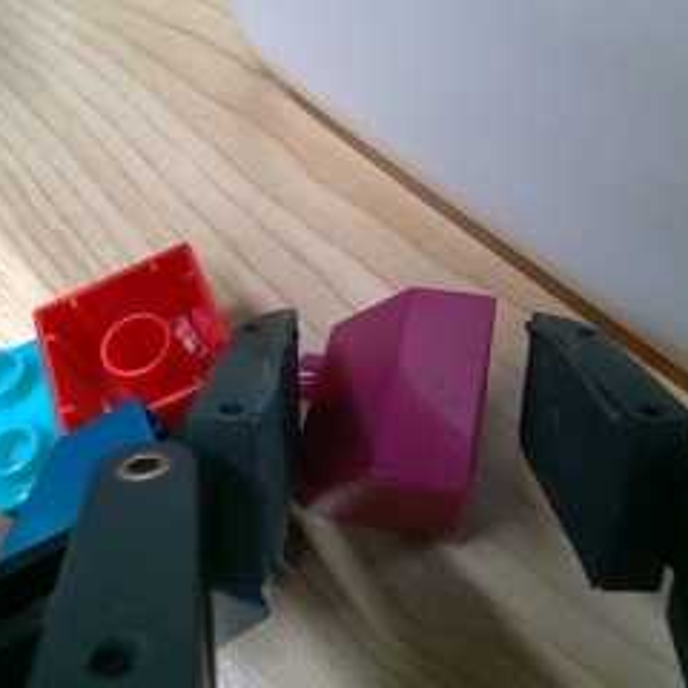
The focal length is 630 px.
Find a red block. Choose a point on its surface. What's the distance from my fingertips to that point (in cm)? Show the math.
Where the fingertips would meet: at (411, 380), depth ≈ 11.2 cm
Red block: at (133, 333), depth ≈ 11.3 cm
Ahead = object depth - fingertip depth = 11.3 - 11.2 = 0.1 cm
Right of the fingertips ≈ -5.1 cm
Down from the fingertips ≈ -0.8 cm
Distance = √(ahead² + right² + down²) = √(0.1² + (-5.1)² + (-0.8)²) = 5.2 cm
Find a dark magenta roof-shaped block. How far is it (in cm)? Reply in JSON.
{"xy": [379, 488], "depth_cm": 8.1}
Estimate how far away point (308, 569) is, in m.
0.109
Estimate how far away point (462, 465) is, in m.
0.078
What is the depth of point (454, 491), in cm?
7.7
